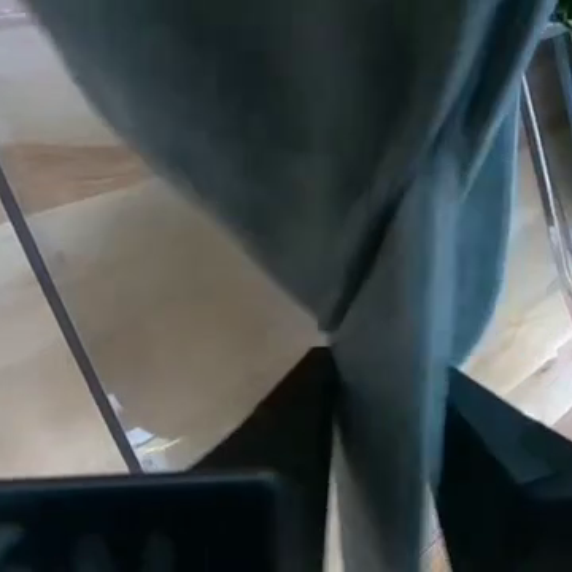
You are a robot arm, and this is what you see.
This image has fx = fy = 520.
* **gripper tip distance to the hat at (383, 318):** 0.026 m
